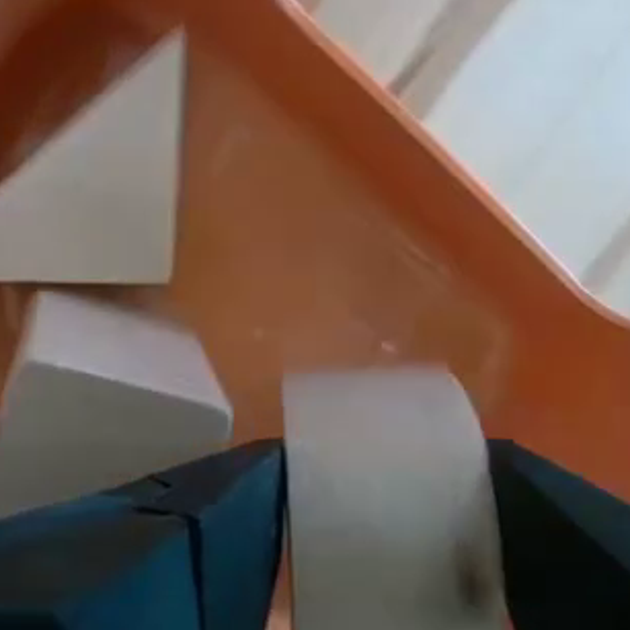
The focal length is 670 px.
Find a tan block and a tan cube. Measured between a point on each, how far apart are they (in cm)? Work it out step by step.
Tan block: at (382, 518), depth ≈ 9.3 cm
Tan cube: at (103, 409), depth ≈ 10.1 cm
Gap in the image plane ≈ 4.4 cm
Depth gap = 10.1 − 9.3 = 0.8 cm
Total distance = √(gap in the image plane² + depth gap²) = √(4.4² + 0.8²) = 4.5 cm
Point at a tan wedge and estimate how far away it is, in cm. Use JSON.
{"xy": [70, 185], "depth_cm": 13.3}
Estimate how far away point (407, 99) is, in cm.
15.9
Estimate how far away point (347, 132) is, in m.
0.142
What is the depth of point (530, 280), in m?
0.152
